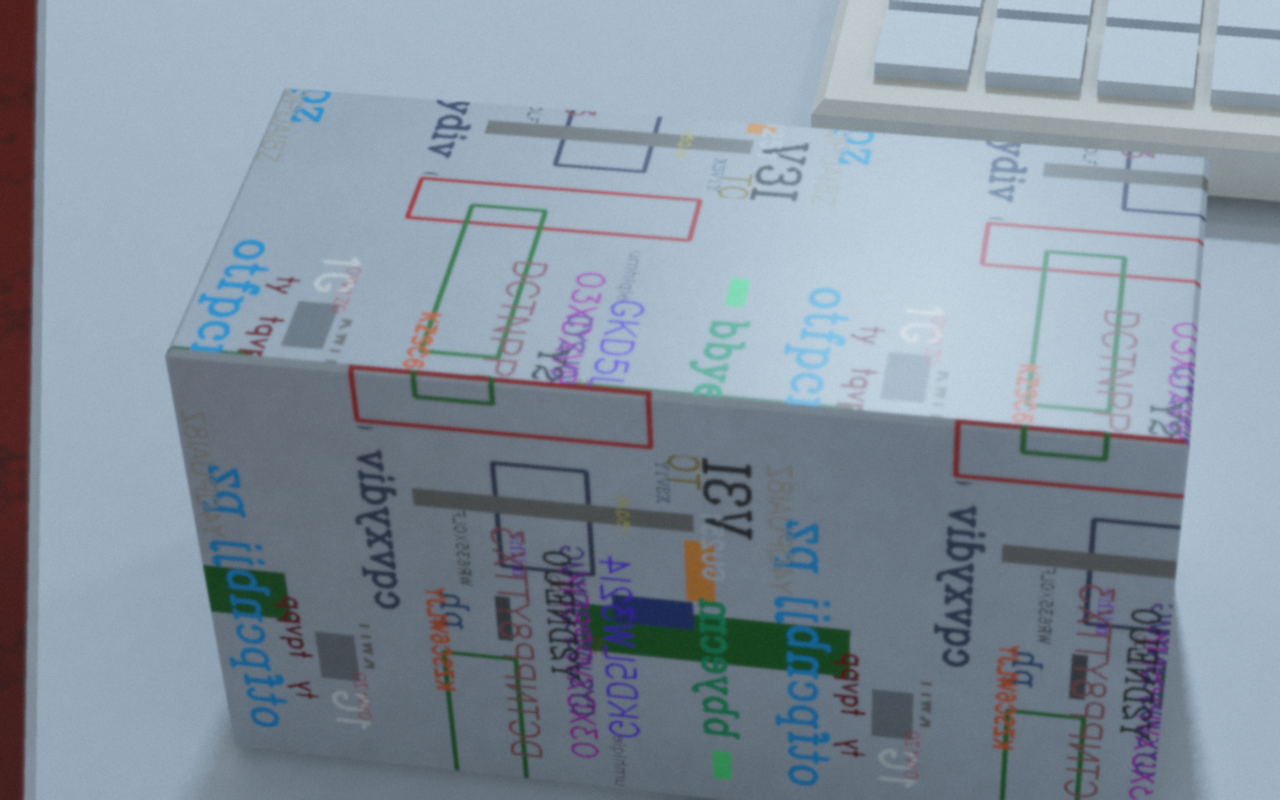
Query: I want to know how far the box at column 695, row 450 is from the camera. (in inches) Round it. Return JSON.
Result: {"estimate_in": 15}
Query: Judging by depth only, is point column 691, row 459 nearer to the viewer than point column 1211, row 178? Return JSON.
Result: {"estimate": true}
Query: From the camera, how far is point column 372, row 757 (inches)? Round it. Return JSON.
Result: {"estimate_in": 17}
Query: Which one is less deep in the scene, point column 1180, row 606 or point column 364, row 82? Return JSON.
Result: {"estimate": "point column 1180, row 606"}
